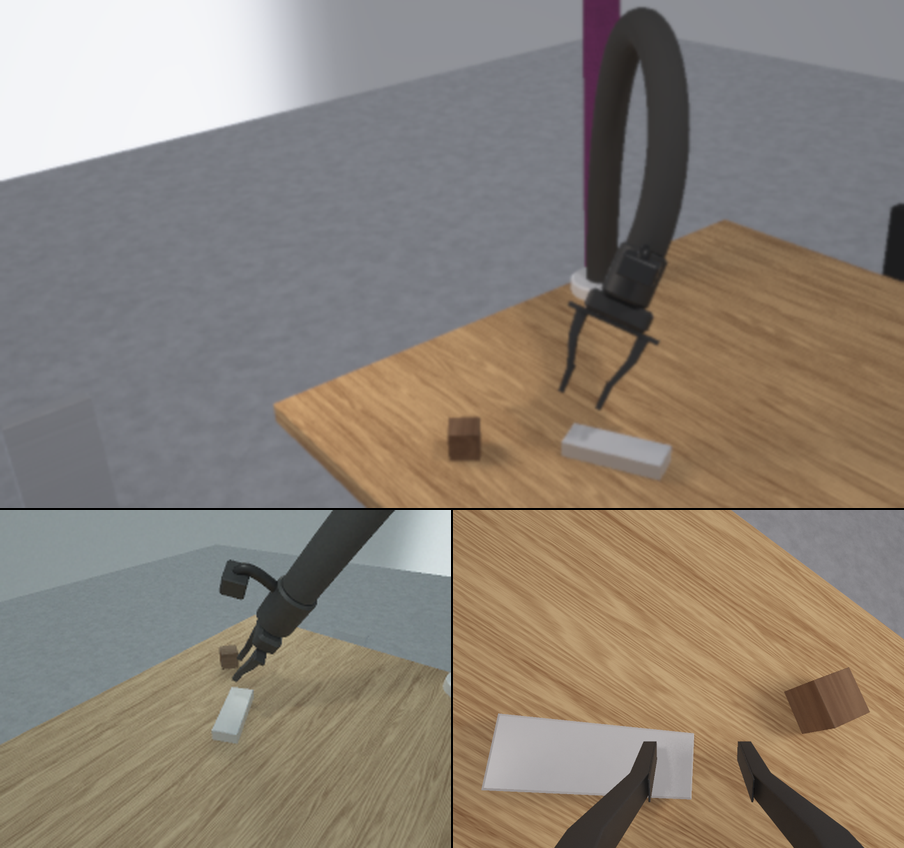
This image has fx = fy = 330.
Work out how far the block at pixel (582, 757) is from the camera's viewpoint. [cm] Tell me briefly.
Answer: 18.7cm from the camera.
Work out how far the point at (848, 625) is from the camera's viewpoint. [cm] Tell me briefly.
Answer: 30.5cm from the camera.
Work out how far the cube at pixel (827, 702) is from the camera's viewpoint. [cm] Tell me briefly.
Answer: 23.0cm from the camera.
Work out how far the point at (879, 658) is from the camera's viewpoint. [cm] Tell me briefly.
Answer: 30.6cm from the camera.
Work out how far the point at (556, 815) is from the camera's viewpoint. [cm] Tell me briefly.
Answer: 19.4cm from the camera.
